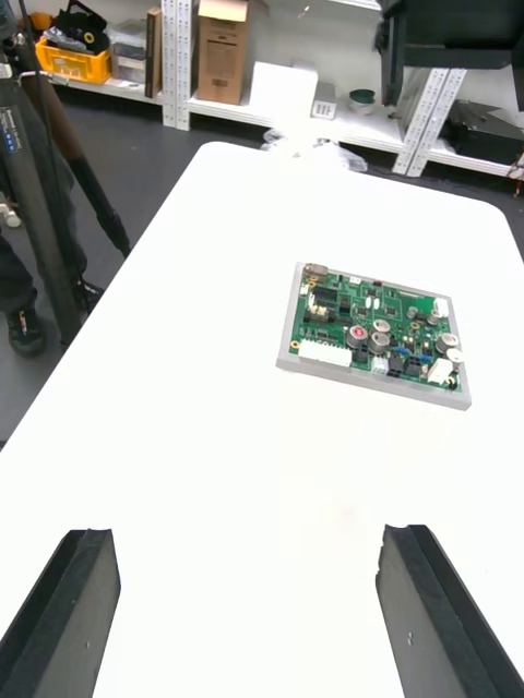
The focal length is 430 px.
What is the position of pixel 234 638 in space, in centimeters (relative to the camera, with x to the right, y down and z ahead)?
(-2.2, 27.1, 39.3)

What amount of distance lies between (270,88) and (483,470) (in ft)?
7.945

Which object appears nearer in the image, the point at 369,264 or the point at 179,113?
the point at 369,264

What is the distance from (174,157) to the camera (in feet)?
7.378

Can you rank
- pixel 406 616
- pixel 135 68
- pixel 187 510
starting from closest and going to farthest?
pixel 406 616
pixel 187 510
pixel 135 68

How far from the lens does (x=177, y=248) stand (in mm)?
754

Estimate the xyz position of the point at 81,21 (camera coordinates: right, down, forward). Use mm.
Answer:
(-930, -1719, 2226)

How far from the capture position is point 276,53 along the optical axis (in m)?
2.428

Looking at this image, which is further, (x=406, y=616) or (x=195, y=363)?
(x=195, y=363)

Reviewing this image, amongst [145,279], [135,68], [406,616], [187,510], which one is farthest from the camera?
[135,68]

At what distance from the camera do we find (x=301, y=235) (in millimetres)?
835

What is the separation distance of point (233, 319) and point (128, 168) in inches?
70.12

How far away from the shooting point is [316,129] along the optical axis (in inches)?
97.14

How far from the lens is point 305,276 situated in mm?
517

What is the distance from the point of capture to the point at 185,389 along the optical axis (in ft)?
1.862

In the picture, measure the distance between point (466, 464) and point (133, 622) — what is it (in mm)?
432

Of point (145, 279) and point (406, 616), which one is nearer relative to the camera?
point (406, 616)

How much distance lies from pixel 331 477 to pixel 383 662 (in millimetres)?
185

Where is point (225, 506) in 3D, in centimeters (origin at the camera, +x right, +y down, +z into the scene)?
(-3.7, 17.7, 47.4)

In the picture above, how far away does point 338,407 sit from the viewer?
1.921 feet

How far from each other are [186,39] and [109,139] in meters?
0.634

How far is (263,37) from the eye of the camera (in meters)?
2.376

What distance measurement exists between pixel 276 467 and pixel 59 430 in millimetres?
261
